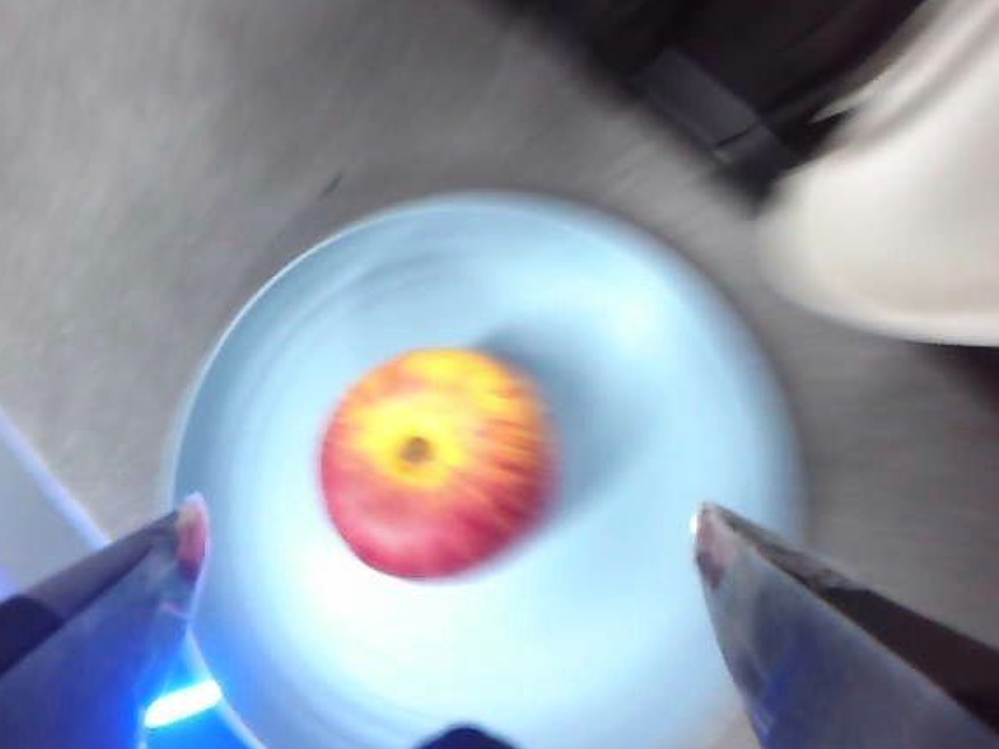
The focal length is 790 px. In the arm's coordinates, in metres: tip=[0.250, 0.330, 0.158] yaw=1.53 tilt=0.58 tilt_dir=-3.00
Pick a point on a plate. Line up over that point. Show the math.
Plate: at (649, 394)
Where the gripper would land: (481, 526)
Error right in the picture ≈ 0.052 m
Error up in the picture ≈ 0.045 m
Picture right, in the arm's axes = (cos(yaw), sin(yaw)) = (cos(1.53), sin(1.53)) = (0.041, 0.999)
Picture up, in the arm's axes = (-sin(yaw), cos(yaw)) = (-0.999, 0.041)
Move = error right × picture right + error up × picture up = 0.052 × (0.041, 0.999) + 0.045 × (-0.999, 0.041) = (-0.043, 0.054) m
New position = tip + move = (0.250, 0.330) + (-0.043, 0.054) = (0.207, 0.384) m
Length of the move = √((-0.043)² + 0.054²) = 0.069 m
Lined up before moving (within 0.02 m)? 0.069 ≥ 0.02, so no
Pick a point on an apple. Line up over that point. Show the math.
Apple: at (436, 459)
Where the gripper would land: (481, 526)
Error right in the picture ≈ -0.012 m
Error up in the picture ≈ 0.018 m
Picture right, in the arm's axes = (cos(yaw), sin(yaw)) = (cos(1.53), sin(1.53)) = (0.041, 0.999)
Picture up, in the arm's axes = (-sin(yaw), cos(yaw)) = (-0.999, 0.041)
Move = error right × picture right + error up × picture up = -0.012 × (0.041, 0.999) + 0.018 × (-0.999, 0.041) = (-0.018, -0.011) m
New position = tip + move = (0.250, 0.330) + (-0.018, -0.011) = (0.232, 0.319) m
Length of the move = √((-0.018)² + (-0.011)²) = 0.021 m
Lined up before moving (within 0.02 m)? 0.021 ≥ 0.02, so no
